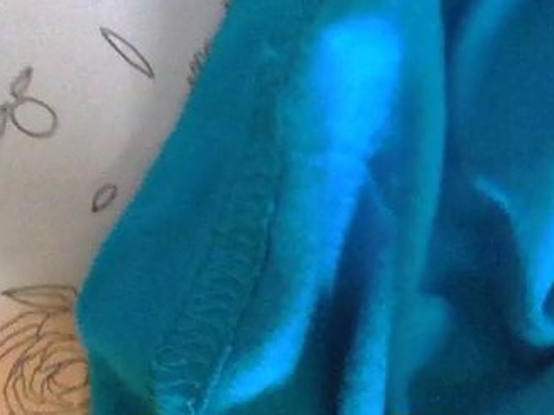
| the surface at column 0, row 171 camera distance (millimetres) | 81 |
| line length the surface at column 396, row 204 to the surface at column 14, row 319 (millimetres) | 51 |
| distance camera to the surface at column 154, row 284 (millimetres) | 80 |
